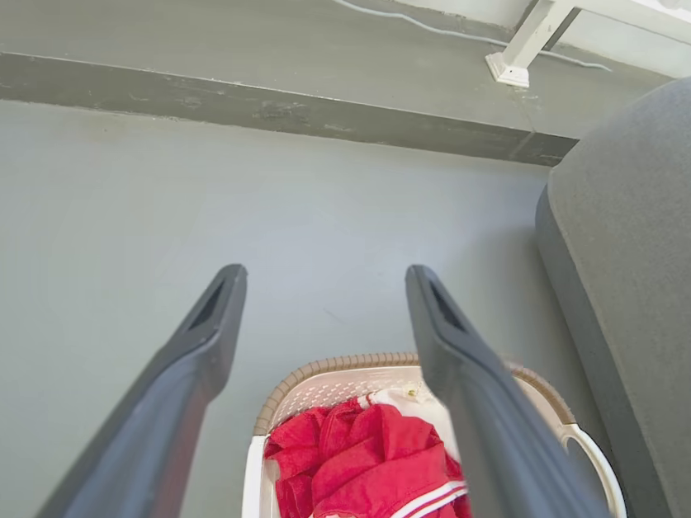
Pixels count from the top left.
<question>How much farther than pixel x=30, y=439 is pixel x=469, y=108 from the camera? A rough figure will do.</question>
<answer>About 33 cm.</answer>
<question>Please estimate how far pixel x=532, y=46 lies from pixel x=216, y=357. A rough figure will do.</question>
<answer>About 81 cm.</answer>
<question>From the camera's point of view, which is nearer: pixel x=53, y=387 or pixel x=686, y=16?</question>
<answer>Pixel x=53, y=387.</answer>
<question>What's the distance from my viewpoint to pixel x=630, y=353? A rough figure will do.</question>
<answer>About 44 cm.</answer>
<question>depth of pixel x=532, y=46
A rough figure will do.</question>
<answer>About 71 cm.</answer>
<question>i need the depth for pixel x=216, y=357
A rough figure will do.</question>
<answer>About 9 cm.</answer>
